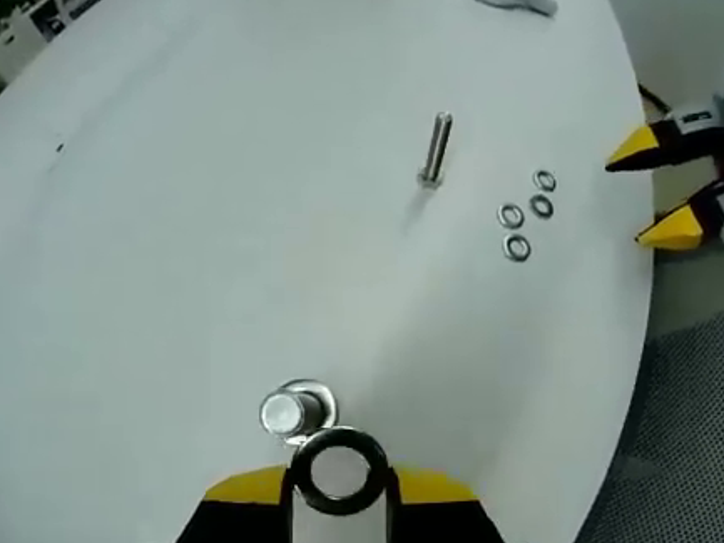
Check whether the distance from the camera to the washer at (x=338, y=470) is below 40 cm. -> yes
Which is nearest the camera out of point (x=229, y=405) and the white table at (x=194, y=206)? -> Closer: point (x=229, y=405)
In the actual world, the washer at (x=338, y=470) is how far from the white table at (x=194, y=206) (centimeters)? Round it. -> Looks like 21 cm.
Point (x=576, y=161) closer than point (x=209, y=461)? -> no
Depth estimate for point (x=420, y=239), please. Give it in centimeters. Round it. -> About 23 cm from the camera.
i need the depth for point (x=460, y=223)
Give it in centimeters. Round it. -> Estimated at 23 cm.
